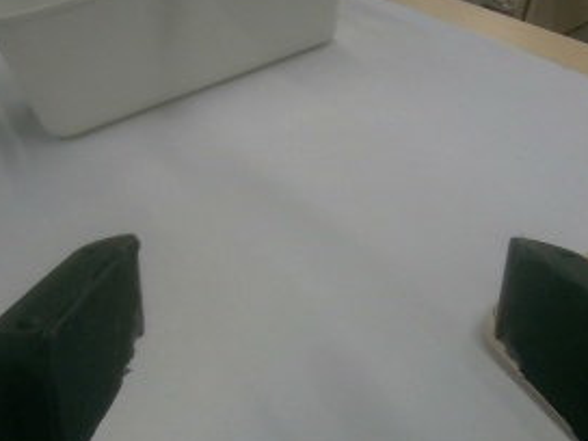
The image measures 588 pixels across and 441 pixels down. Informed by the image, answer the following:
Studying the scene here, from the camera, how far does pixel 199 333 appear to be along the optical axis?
224 millimetres

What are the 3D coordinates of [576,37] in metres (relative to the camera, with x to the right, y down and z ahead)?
(1.099, -0.713, 1.878)

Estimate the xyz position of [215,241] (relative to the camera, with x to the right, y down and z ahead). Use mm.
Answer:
(-45, 12, 265)

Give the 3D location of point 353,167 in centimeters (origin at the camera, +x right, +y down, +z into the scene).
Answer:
(3.8, -3.4, 30.7)

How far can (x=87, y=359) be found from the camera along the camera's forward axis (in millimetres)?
72

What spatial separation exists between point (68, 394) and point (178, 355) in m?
0.155

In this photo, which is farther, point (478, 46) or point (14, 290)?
point (478, 46)

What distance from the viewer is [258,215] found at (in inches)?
10.99

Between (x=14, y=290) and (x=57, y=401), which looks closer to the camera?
(x=57, y=401)

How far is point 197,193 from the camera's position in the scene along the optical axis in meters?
0.294

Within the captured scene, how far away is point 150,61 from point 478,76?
9.97 inches

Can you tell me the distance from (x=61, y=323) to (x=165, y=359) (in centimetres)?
16.0

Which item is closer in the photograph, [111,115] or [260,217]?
[260,217]

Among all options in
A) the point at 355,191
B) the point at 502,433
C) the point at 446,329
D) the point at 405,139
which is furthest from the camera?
the point at 405,139

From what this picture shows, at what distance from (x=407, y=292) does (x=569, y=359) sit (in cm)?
15.8

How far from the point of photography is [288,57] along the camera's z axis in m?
0.410

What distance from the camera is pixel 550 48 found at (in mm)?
450

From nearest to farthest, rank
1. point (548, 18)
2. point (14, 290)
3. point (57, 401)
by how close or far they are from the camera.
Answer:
1. point (57, 401)
2. point (14, 290)
3. point (548, 18)

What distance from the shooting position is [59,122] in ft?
1.062

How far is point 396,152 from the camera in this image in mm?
316

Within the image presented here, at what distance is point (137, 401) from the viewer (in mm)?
201

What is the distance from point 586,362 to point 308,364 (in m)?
0.148

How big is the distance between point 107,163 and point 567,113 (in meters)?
0.324
